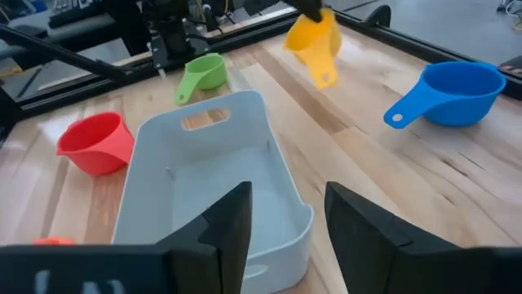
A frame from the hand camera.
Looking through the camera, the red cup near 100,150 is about 32.8 cm away.
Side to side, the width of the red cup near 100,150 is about 7.6 cm.
